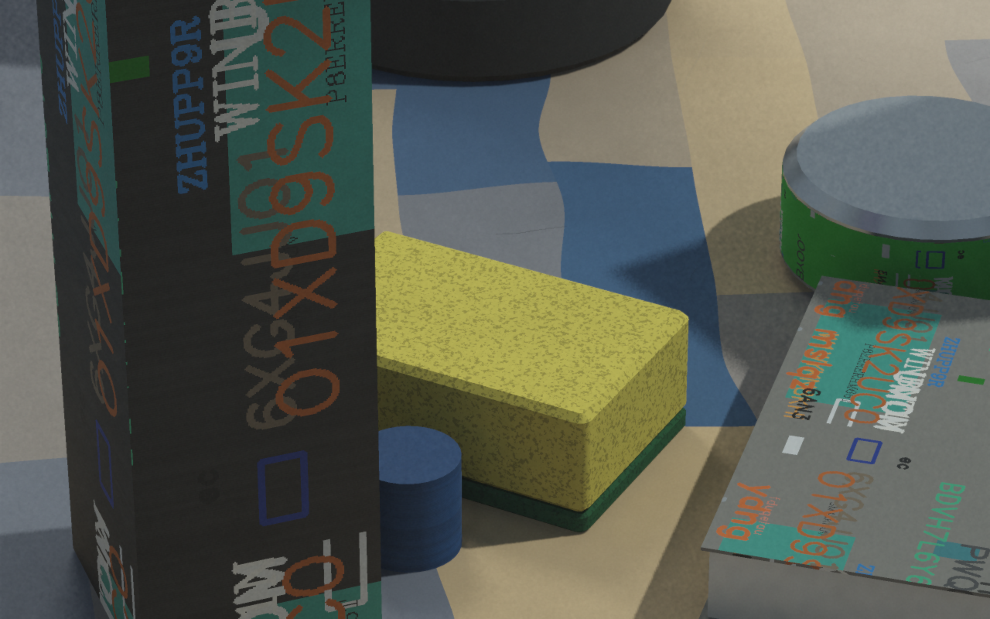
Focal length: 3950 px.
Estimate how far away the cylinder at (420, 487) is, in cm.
105.0
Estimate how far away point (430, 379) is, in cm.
105.7
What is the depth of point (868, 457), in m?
1.046
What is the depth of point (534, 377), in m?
1.055
